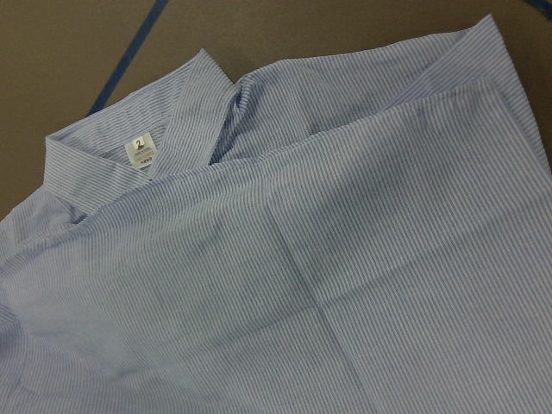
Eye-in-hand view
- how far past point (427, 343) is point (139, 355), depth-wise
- 5.4 cm
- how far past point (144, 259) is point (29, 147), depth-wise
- 6.5 cm
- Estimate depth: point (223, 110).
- 29.4 cm
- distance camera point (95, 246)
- 30.8 cm
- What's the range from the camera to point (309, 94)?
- 28.3 cm
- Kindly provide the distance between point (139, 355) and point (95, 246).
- 9.0 cm
